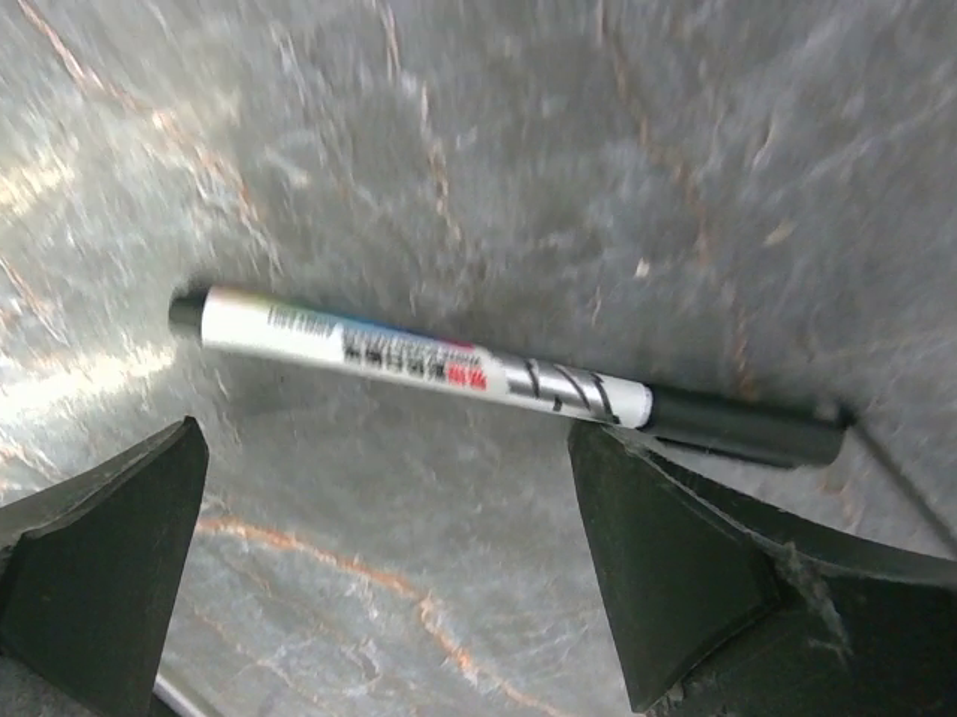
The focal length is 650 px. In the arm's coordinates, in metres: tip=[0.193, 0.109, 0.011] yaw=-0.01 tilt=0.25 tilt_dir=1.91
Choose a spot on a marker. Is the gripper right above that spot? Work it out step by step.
Marker: at (250, 324)
Going straight down, the gripper lands at: (390, 413)
Gap right in the picture ≈ -0.030 m
Gap up in the picture ≈ 0.026 m
Picture right, in the arm's axes = (cos(yaw), sin(yaw)) = (cos(-0.01), sin(-0.01)) = (1.000, -0.010)
Picture up, in the arm's axes = (-sin(yaw), cos(yaw)) = (0.010, 1.000)
Move = gap right · picture right + gap up · picture up = -0.030 · (1.000, -0.010) + 0.026 · (0.010, 1.000) = (-0.030, 0.026) m
Goal = tip + move = (0.193, 0.109) + (-0.030, 0.026) = (0.163, 0.135) m
Length of the move = √((-0.030)² + 0.026²) = 0.040 m
Lined up (within 0.02 m)? 0.040 ≥ 0.02, so no
